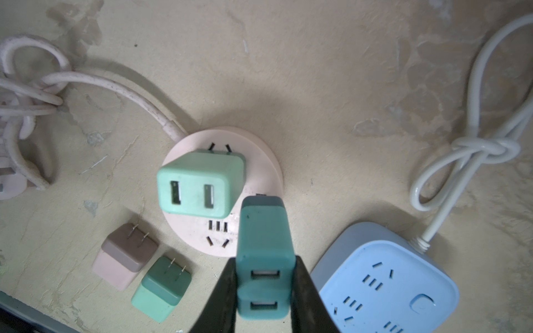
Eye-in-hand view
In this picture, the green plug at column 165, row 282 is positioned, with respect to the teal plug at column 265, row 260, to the left.
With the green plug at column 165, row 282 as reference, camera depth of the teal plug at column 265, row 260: closer.
